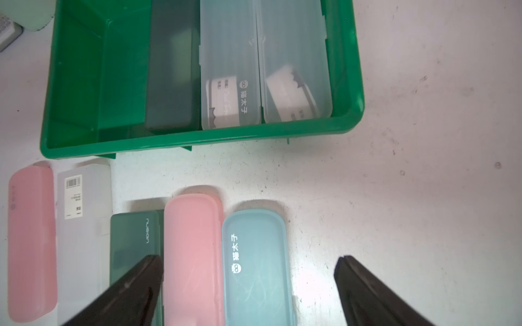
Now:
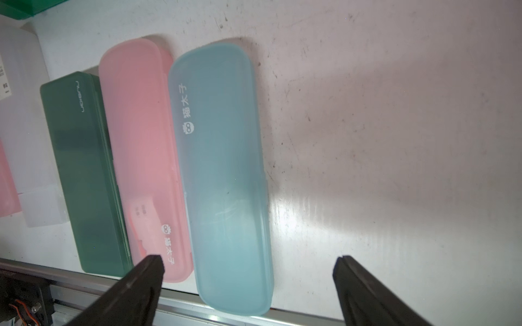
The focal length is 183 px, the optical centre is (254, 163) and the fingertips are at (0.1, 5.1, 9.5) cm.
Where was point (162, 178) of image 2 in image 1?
[208, 305]
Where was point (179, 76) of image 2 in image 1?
[232, 228]
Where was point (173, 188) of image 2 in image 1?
[216, 315]
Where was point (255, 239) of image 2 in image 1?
out of view
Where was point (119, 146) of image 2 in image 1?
[171, 273]
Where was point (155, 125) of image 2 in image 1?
[207, 261]
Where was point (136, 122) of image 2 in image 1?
[191, 256]
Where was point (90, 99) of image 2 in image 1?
[155, 232]
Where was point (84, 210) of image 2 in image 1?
out of view
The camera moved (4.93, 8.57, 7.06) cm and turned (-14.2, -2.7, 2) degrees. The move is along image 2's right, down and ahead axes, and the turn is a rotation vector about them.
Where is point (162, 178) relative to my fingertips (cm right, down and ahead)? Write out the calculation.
Same point in image 1: (208, 305)
Lens distortion: small, but non-square pixels can throw off triangulation
Depth by eye: about 17.8 cm
Right of the camera = (x - centre x) * depth / focal length = (162 - 254) * 17.8 / 183 = -8.9 cm
Down from the camera = (y - centre y) * depth / focal length = (178 - 163) * 17.8 / 183 = 1.5 cm
Offset = (right, down, depth) - fingertips = (-8.9, 1.5, 17.8) - (0.1, 5.1, 9.5) = (-9.0, -3.6, 8.3) cm
Between the fingers? no
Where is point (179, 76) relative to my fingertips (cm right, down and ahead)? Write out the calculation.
Same point in image 1: (232, 228)
Lens distortion: small, but non-square pixels can throw off triangulation
Depth by eye: about 15.9 cm
Right of the camera: about -6.5 cm
Down from the camera: about -7.0 cm
Offset = (right, down, depth) - fingertips = (-6.5, -7.0, 15.9) - (0.1, 5.1, 9.5) = (-6.6, -12.1, 6.4) cm
Between the fingers? no
